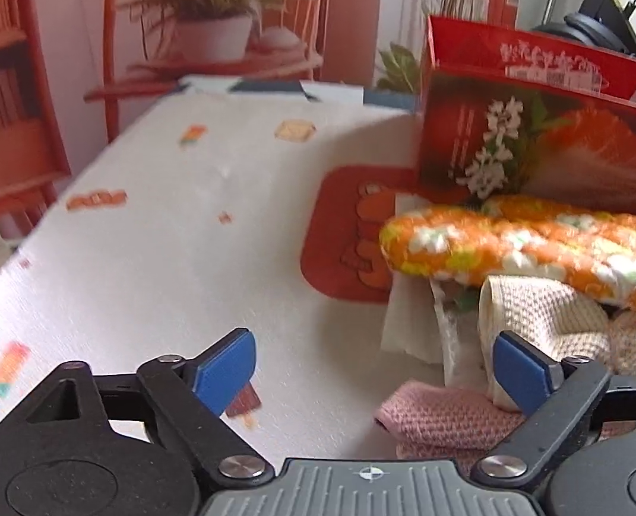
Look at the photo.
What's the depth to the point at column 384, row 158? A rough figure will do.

443 millimetres.

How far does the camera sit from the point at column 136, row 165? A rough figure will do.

429 millimetres.

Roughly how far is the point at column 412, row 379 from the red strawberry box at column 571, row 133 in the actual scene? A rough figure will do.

223 millimetres.

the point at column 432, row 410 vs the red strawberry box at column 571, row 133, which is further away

The red strawberry box at column 571, row 133.

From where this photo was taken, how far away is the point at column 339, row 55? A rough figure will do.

839 millimetres.

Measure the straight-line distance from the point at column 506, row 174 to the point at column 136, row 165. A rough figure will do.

358 millimetres.

